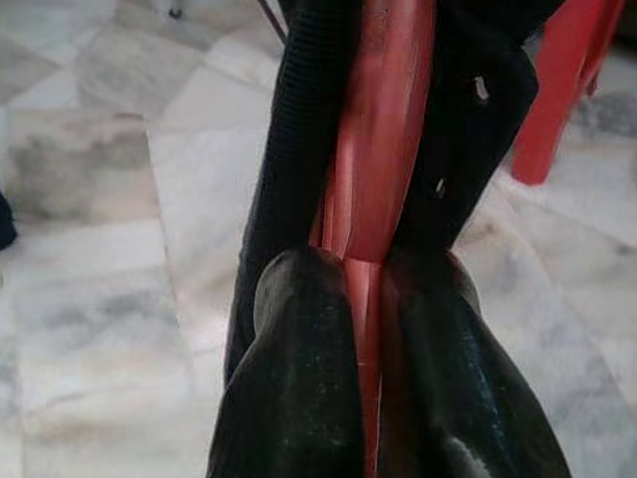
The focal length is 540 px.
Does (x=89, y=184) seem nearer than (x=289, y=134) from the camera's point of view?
No

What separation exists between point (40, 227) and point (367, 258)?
1.080 metres

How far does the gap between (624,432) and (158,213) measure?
0.862 metres

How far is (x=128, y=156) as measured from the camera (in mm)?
1105

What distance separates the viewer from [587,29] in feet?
2.567

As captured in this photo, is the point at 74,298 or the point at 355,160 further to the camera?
the point at 74,298

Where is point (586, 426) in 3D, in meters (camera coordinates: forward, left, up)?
(0.777, -0.397, -0.277)

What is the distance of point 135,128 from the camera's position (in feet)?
3.762

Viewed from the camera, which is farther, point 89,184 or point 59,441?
point 89,184

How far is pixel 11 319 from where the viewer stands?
929 mm

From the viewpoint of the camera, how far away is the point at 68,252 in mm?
990

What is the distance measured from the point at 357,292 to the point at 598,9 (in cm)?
84.9

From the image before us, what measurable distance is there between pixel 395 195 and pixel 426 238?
0.88 inches

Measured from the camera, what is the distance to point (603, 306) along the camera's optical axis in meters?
0.875

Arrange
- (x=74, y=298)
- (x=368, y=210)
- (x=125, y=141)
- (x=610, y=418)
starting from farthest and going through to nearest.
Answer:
(x=125, y=141)
(x=74, y=298)
(x=610, y=418)
(x=368, y=210)

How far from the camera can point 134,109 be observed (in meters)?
1.176

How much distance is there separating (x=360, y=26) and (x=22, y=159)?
1220 mm

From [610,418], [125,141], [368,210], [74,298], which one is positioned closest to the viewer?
[368,210]

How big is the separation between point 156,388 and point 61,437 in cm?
15.9

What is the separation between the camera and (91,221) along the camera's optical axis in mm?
1024

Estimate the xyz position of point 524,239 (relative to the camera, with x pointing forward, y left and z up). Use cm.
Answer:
(95.8, -37.4, -0.2)

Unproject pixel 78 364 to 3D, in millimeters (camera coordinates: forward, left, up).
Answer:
(878, 397, -208)

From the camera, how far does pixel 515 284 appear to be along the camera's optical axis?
912 millimetres
